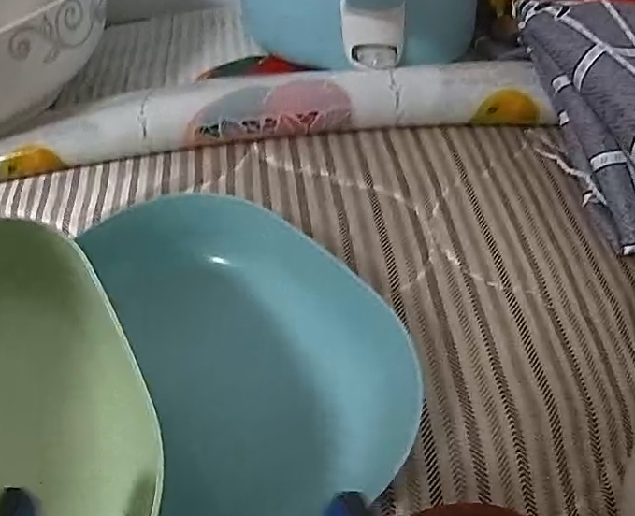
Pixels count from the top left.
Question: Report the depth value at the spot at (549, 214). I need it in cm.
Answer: About 25.9 cm.

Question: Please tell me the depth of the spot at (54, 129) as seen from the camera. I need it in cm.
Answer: About 27.1 cm.

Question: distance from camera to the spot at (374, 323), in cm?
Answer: About 18.4 cm.

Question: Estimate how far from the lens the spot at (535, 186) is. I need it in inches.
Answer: About 10.7 in.

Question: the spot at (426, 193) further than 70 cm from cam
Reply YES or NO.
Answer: NO.

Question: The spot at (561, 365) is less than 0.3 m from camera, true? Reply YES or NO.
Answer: YES.

